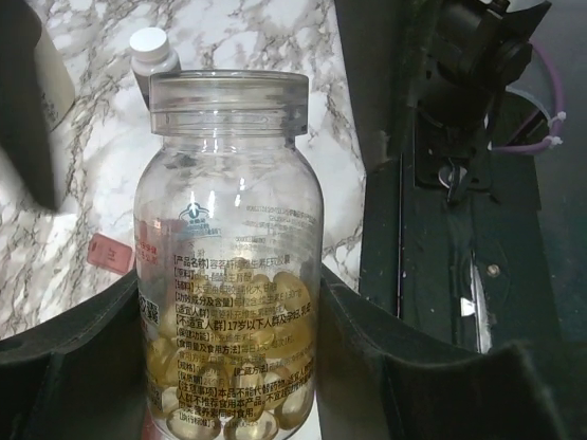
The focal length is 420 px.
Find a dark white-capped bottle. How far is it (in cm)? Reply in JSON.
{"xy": [153, 55], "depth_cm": 41.3}
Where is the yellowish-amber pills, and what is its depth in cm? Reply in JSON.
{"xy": [227, 383], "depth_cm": 9.9}
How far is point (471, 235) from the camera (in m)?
0.376
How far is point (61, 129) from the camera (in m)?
0.479
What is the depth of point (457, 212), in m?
0.390
